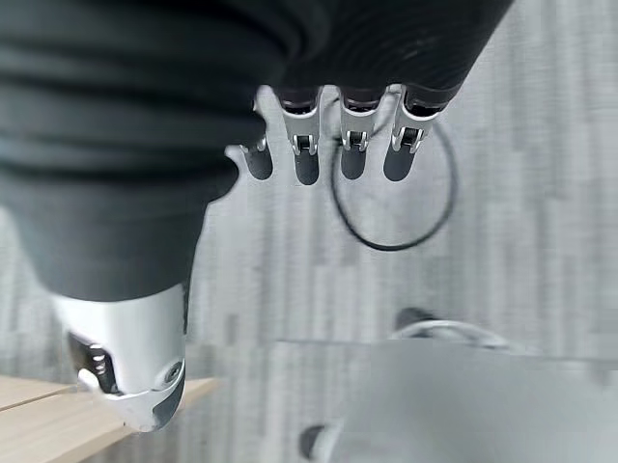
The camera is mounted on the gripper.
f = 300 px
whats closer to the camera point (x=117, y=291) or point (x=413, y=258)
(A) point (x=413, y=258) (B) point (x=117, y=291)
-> (B)
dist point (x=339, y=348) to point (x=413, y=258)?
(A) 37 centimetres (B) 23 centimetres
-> (B)
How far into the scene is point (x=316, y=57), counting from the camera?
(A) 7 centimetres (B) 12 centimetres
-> (A)
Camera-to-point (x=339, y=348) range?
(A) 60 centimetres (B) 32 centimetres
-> (A)
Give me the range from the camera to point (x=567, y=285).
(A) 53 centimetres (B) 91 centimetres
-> (A)
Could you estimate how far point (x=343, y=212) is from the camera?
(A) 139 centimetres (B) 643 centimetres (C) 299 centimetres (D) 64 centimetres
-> (D)
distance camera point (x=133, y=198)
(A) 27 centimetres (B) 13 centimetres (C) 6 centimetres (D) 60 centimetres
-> (C)
